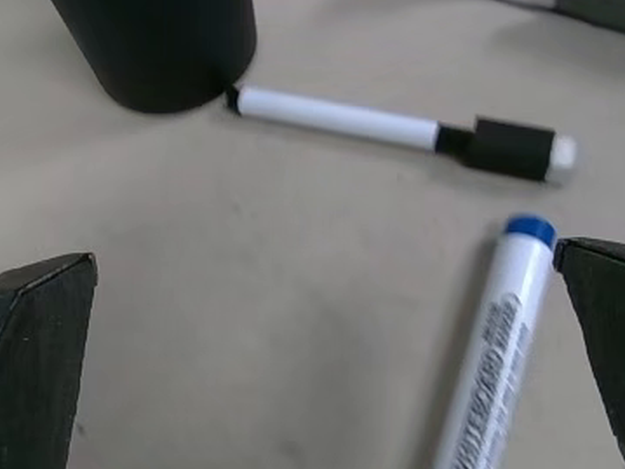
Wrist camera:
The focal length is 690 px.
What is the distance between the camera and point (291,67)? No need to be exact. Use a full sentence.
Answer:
From the viewpoint of this photo, point (291,67) is 23 centimeters away.
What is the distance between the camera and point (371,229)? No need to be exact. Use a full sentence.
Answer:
From the viewpoint of this photo, point (371,229) is 20 centimeters away.
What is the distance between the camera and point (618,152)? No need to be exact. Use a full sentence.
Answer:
From the viewpoint of this photo, point (618,152) is 20 centimeters away.
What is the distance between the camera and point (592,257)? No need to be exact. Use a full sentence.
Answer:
From the viewpoint of this photo, point (592,257) is 10 centimeters away.
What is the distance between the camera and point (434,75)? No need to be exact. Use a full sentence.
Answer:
From the viewpoint of this photo, point (434,75) is 22 centimeters away.
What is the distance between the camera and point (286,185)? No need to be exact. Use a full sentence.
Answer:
From the viewpoint of this photo, point (286,185) is 20 centimeters away.
